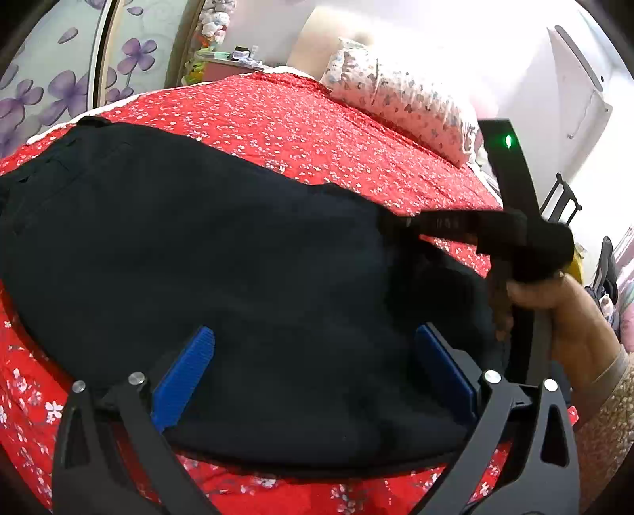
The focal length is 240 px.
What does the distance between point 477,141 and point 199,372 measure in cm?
191.7

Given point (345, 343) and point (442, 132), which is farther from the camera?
point (442, 132)

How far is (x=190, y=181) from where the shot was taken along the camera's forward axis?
0.575ft

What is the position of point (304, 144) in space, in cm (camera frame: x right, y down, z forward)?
(-2.1, -19.5, 38.2)

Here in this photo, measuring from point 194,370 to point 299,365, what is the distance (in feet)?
0.19

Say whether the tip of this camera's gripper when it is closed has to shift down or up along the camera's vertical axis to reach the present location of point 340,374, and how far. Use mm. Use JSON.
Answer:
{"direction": "down", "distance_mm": 31}

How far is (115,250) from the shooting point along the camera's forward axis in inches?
4.29

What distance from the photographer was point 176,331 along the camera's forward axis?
101 millimetres

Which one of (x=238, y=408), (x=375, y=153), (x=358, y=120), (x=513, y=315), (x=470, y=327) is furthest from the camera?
(x=358, y=120)

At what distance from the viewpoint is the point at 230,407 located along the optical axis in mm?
89

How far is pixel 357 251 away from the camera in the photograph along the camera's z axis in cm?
19.6

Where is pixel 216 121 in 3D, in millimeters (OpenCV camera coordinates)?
(-164, -225, 328)

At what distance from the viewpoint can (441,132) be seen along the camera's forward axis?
0.83 metres

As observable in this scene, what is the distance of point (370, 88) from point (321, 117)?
426 mm

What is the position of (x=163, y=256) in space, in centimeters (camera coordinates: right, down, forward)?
(-9.2, -0.1, 12.6)

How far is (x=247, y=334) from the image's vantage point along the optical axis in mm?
122

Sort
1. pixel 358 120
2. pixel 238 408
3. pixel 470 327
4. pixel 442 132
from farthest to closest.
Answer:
pixel 442 132, pixel 358 120, pixel 470 327, pixel 238 408

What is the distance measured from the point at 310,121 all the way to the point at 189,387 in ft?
1.87

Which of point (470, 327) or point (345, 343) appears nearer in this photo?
point (345, 343)

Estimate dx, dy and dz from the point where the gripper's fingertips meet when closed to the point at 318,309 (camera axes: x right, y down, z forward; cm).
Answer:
(0.1, -0.3, 2.1)

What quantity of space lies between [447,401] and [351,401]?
2.33 inches

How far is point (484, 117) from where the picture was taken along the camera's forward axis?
1.22 m

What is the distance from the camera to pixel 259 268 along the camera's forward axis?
0.503 feet

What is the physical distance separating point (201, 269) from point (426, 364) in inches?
5.14

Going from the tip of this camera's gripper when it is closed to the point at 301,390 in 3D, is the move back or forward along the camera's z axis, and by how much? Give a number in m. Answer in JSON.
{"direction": "back", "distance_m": 0.021}

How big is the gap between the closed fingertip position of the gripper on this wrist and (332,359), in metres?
0.03

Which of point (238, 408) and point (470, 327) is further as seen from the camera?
point (470, 327)
